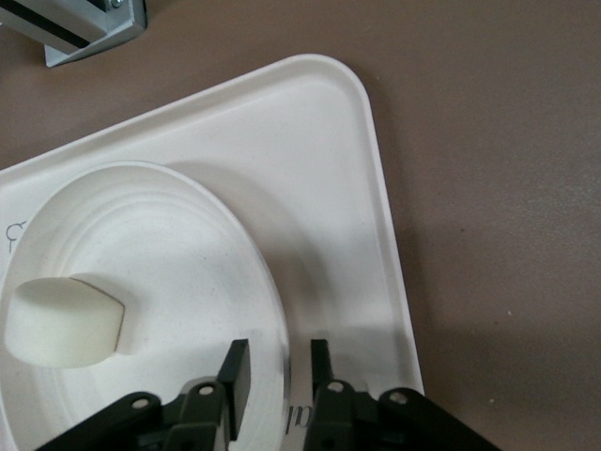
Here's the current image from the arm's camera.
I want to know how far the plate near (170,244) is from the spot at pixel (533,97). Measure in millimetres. 184
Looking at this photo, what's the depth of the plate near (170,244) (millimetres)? 195
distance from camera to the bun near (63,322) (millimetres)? 182
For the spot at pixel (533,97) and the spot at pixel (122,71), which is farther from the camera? spot at pixel (122,71)
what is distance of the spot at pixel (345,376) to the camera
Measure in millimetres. 169
